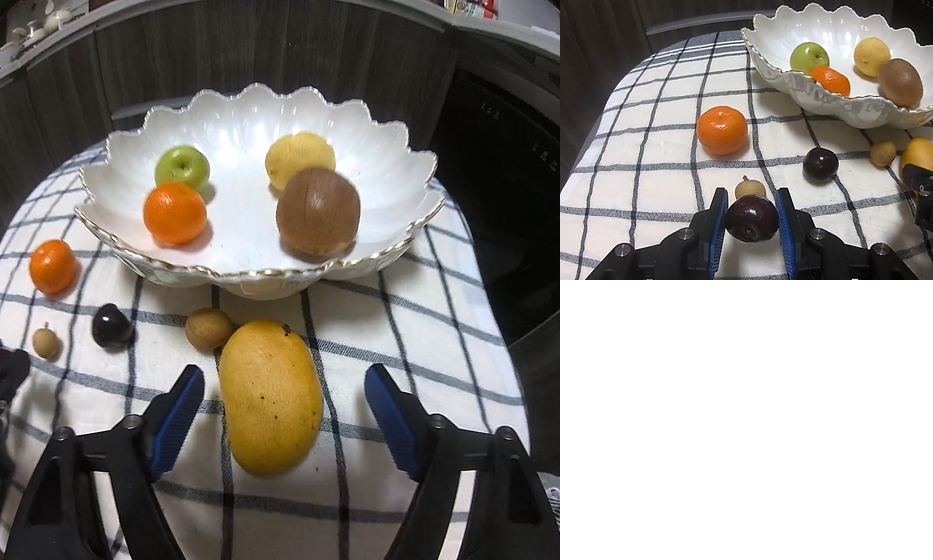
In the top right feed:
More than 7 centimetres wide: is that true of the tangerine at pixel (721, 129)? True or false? false
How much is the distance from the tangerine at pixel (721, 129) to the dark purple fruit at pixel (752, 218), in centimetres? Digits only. 9.3
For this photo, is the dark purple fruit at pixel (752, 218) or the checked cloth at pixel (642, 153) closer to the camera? dark purple fruit
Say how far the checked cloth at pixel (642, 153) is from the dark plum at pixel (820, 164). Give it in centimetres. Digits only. 17.7
